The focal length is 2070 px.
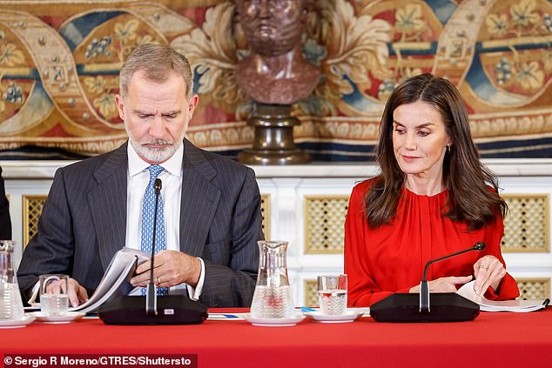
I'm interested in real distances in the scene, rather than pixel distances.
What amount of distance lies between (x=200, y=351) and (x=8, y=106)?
5.80 m

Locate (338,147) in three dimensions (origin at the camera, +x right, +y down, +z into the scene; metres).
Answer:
(0.31, -0.18, 10.24)

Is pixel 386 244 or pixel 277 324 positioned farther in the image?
pixel 386 244

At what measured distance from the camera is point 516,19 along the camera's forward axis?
10023mm

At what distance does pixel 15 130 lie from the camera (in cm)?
995

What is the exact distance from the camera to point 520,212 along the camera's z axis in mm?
9625

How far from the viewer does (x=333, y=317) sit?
5.02 meters

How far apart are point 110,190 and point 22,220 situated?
2978 mm

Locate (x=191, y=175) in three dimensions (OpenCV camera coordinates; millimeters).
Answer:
(-272, -28, 6629)

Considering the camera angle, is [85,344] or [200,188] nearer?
[85,344]

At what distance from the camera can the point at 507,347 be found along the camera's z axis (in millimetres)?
4383

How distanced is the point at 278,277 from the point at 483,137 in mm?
5228

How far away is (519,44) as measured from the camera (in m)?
10.0

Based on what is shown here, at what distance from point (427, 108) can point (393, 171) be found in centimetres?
27

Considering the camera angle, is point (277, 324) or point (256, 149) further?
point (256, 149)

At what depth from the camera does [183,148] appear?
22.3ft

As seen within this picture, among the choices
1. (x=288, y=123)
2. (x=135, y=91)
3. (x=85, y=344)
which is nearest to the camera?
(x=85, y=344)

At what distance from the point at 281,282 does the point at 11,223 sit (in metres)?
4.47

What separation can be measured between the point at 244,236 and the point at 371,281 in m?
0.44

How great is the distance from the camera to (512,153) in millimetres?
10062

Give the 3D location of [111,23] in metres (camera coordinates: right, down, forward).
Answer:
(-0.79, -0.78, 10.02)

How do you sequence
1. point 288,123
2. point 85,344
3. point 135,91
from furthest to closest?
point 288,123 > point 135,91 > point 85,344

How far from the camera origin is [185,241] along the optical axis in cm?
643
